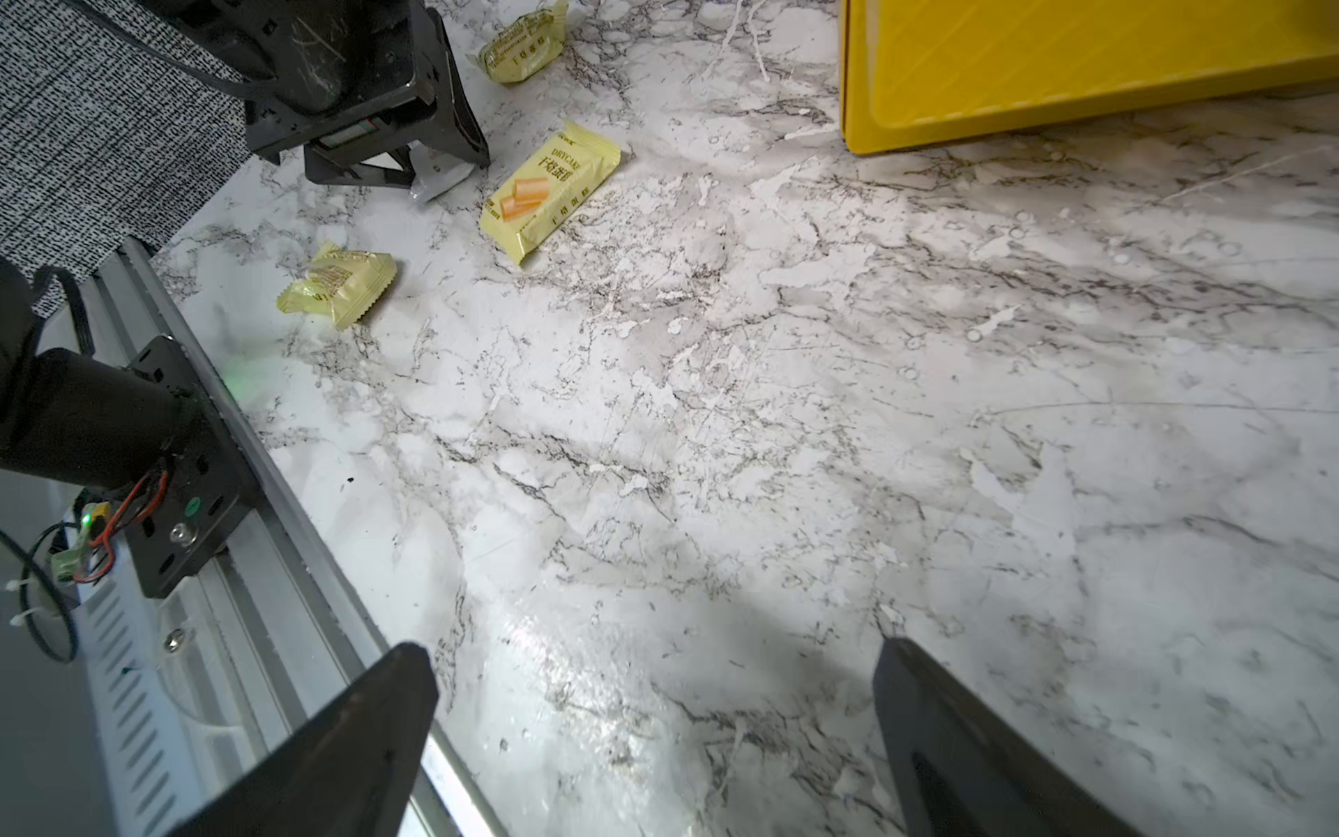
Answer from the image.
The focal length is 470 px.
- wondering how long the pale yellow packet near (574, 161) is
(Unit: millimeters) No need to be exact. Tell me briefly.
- It's 85 mm long.
